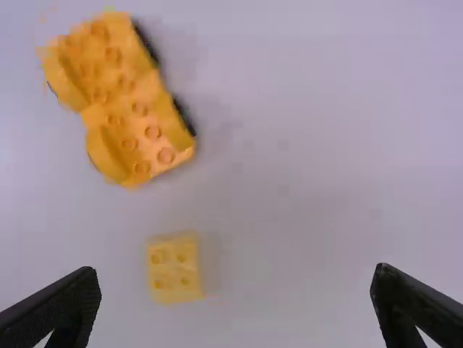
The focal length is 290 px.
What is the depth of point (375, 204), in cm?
18.4
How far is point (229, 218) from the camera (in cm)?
18.7
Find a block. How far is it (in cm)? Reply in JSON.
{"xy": [172, 264], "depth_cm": 17.2}
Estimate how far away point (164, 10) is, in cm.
16.5
